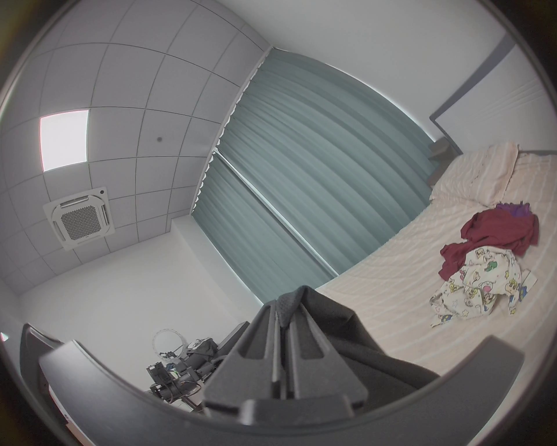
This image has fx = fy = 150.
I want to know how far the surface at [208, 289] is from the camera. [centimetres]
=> Roughly 248.6 centimetres from the viewpoint.
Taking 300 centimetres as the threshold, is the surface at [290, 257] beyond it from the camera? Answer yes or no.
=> no
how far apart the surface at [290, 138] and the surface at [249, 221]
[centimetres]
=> Around 128.3 centimetres, point to point.
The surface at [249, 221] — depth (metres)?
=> Depth: 2.228 metres.
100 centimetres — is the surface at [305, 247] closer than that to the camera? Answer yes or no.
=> no
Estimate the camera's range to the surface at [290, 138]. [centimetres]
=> Approximately 159.4 centimetres.
